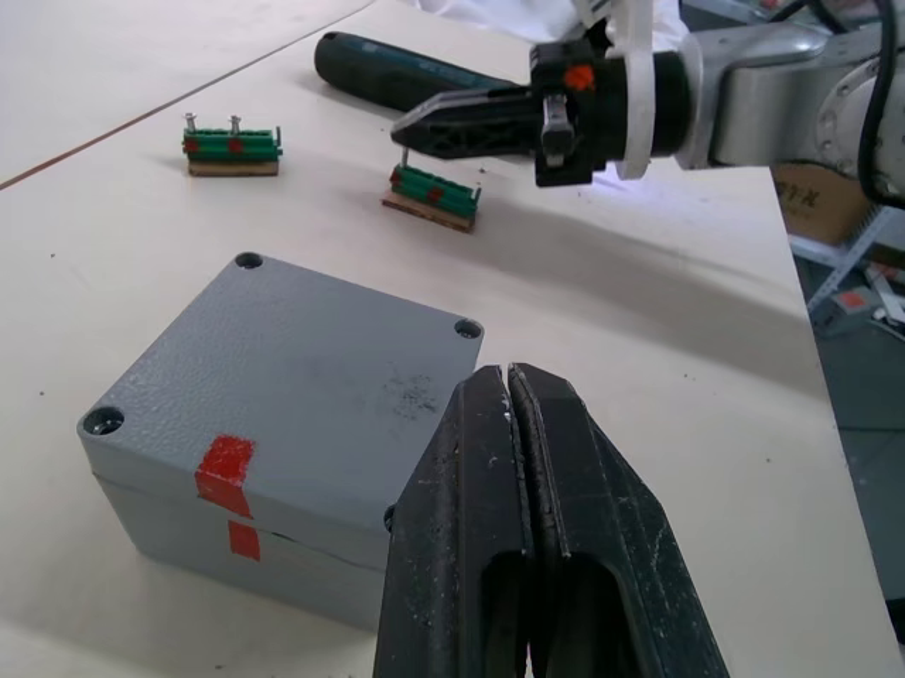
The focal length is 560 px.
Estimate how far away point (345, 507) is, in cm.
11.5
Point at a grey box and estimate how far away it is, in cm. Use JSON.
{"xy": [252, 451], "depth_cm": 12.0}
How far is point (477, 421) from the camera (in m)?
0.075
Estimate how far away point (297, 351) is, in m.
0.142
